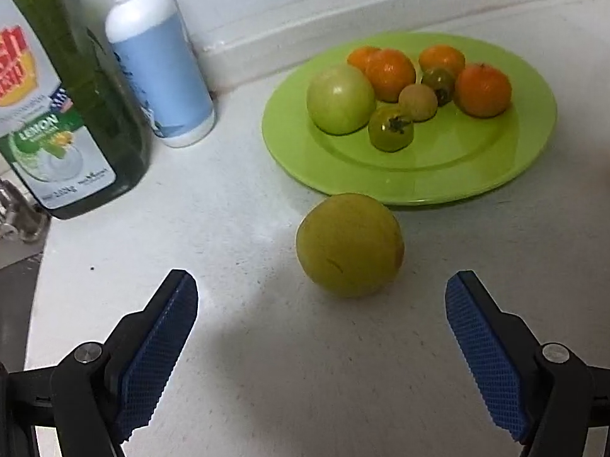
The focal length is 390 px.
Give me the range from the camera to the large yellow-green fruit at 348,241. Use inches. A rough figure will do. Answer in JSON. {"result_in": 6}
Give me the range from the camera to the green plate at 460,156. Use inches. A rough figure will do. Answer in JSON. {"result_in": 9}
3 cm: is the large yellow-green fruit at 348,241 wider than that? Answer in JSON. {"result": true}
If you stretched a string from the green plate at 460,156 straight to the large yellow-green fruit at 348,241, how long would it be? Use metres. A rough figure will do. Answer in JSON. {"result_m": 0.11}
